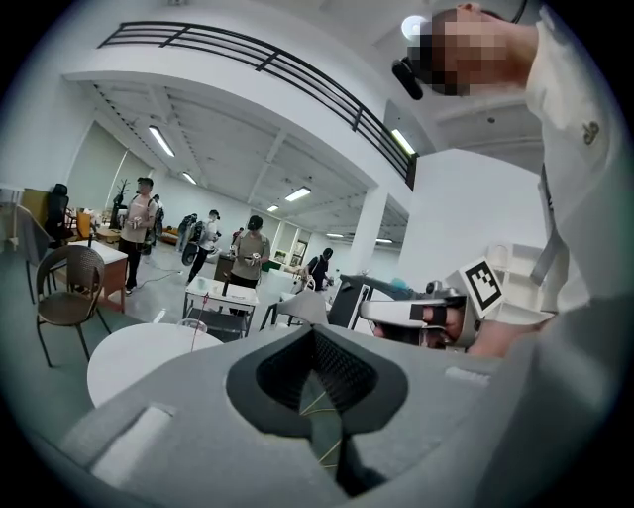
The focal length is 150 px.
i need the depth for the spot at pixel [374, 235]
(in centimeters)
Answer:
197
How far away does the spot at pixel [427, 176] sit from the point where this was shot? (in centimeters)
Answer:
222
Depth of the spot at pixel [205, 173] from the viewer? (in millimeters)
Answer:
3821
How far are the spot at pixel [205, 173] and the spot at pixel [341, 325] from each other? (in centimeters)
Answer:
549
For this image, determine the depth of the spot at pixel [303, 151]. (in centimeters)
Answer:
208
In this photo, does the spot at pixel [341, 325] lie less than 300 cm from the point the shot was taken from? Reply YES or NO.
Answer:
YES
